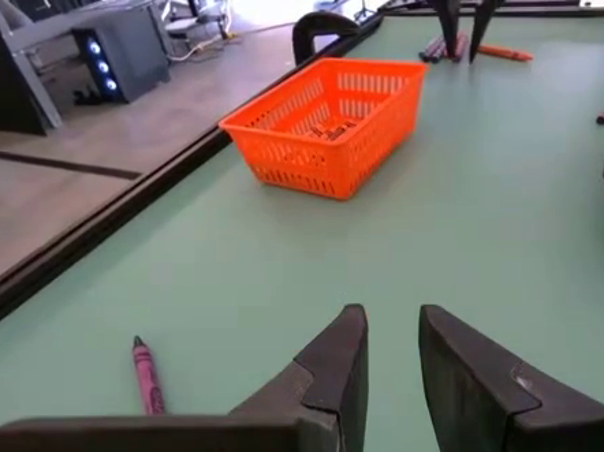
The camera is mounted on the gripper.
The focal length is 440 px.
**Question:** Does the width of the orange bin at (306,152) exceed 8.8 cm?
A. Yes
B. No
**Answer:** A

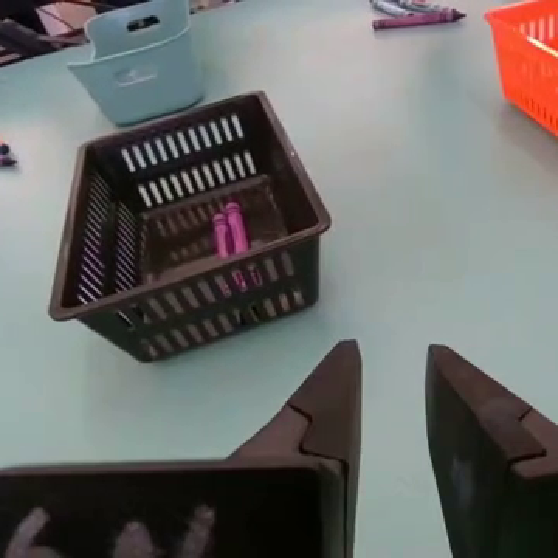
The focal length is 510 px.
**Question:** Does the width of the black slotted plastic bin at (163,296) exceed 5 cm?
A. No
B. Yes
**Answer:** B

